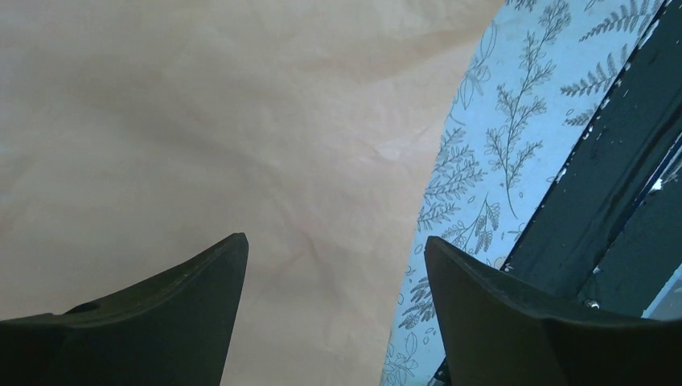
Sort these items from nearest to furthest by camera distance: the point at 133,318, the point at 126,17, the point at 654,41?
the point at 133,318 < the point at 126,17 < the point at 654,41

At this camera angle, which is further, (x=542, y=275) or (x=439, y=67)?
(x=542, y=275)

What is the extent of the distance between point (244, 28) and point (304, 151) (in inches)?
2.90

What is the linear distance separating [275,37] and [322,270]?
0.145 metres

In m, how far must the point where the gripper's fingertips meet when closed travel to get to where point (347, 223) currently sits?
0.074

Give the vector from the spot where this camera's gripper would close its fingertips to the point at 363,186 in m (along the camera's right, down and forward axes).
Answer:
(0.015, -0.025, 0.067)

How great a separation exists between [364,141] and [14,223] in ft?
0.714

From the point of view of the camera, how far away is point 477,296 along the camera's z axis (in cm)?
9.2

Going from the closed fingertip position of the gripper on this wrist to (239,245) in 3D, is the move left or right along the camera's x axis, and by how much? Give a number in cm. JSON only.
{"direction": "left", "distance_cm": 3.9}

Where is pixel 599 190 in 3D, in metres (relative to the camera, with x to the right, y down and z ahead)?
(0.171, -0.004, 0.228)

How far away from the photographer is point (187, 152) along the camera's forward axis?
20.2 centimetres

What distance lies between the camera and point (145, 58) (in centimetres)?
18.5

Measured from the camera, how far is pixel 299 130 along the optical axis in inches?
7.99

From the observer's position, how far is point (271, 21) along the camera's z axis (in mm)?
185

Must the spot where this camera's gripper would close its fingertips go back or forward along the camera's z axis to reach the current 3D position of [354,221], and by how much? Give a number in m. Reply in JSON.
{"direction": "forward", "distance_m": 0.073}

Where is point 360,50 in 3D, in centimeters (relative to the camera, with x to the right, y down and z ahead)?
(1.0, -8.2, 19.2)

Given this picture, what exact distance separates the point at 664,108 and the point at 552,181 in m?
0.080

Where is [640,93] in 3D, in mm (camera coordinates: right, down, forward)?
(183, -63, 210)

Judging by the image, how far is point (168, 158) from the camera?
0.202 meters

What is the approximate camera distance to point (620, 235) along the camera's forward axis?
23.7 centimetres

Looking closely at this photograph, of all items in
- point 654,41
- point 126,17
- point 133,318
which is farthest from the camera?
point 654,41

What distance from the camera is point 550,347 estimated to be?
61 mm

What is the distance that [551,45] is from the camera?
0.198m

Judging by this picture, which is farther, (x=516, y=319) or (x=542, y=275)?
(x=542, y=275)

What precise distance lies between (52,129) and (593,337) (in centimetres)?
25.3

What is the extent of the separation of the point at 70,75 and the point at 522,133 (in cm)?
26.2

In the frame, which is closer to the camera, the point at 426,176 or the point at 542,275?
the point at 426,176
